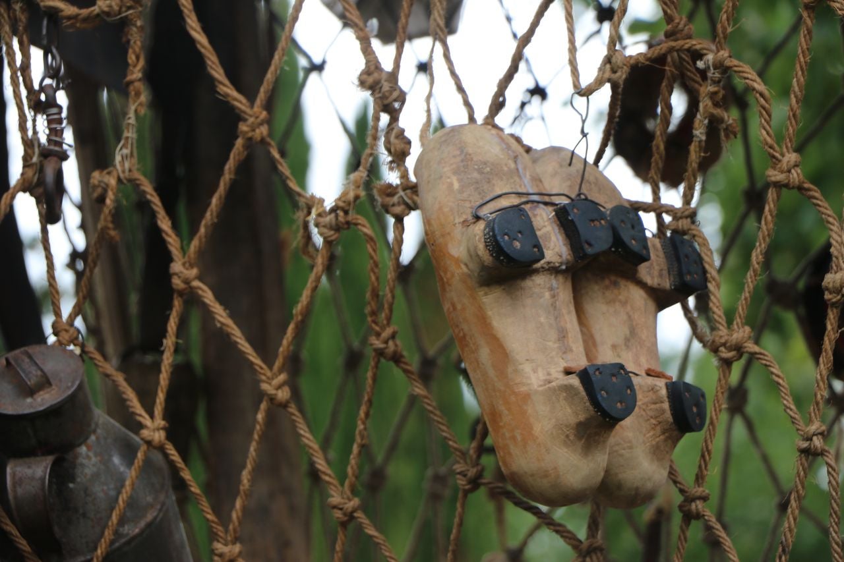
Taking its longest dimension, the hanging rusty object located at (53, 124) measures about 15.7 cm.
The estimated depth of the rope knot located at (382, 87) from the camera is 114.2 cm.
